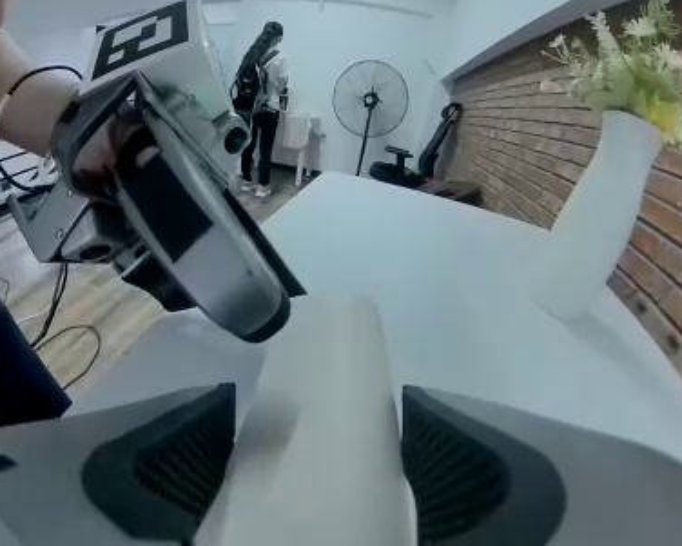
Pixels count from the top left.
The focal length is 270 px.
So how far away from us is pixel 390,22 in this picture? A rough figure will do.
around 2.3 m
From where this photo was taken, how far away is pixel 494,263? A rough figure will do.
around 0.4 m
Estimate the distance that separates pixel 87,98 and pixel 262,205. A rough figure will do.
around 2.4 m
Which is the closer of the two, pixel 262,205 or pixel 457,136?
pixel 457,136
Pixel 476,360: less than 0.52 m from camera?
yep
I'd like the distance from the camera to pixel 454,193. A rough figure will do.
around 1.5 m
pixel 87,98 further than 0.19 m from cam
nope
